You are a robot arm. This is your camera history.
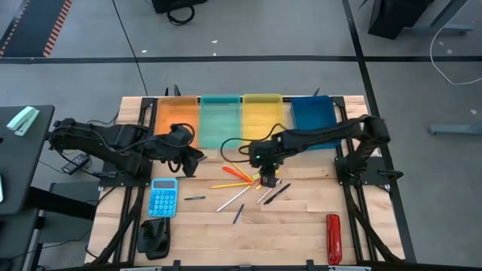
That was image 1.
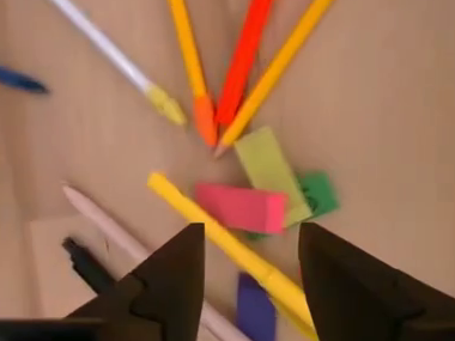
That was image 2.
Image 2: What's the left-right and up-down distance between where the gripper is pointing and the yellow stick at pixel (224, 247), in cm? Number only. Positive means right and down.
(-0.9, 4.7)
